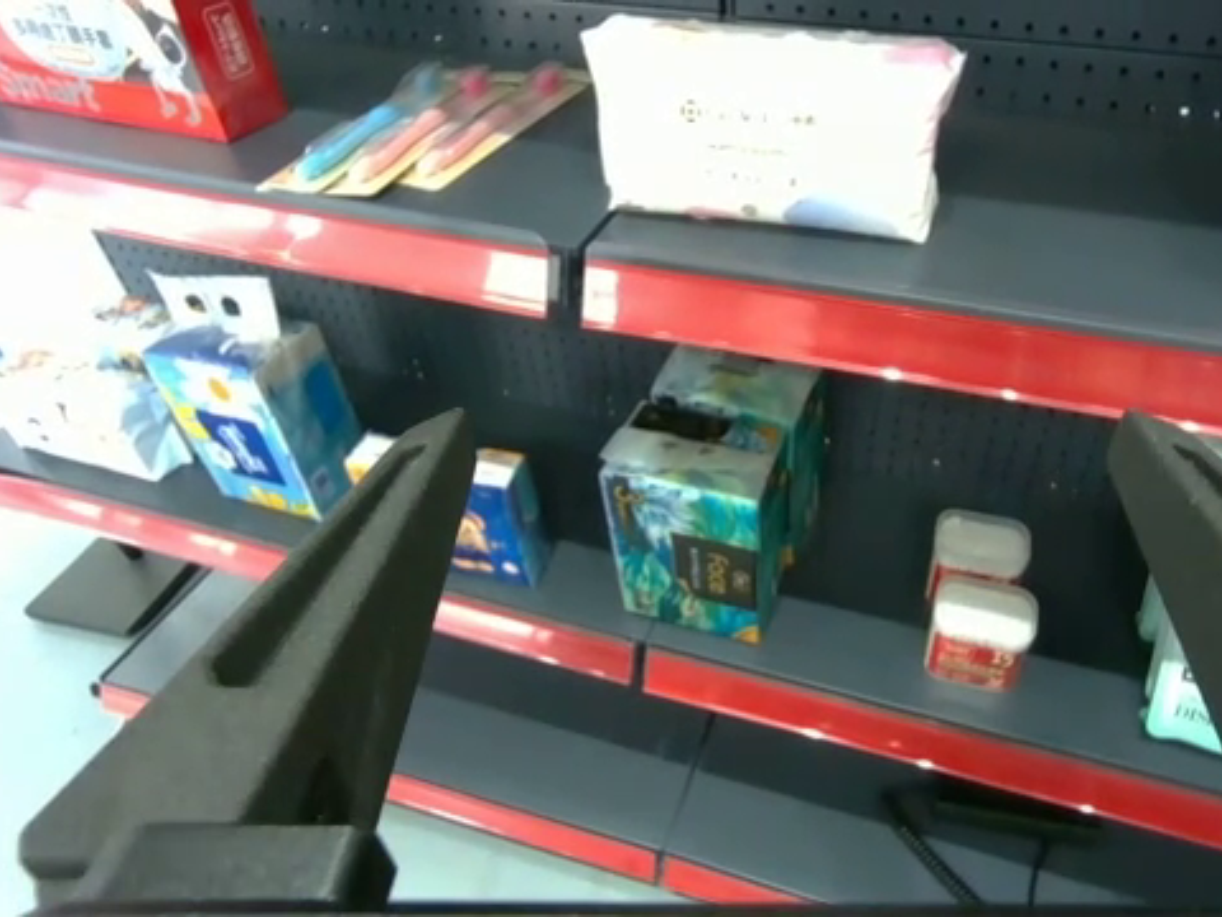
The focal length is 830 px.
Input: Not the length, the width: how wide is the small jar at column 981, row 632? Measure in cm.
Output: About 7.9 centimeters.
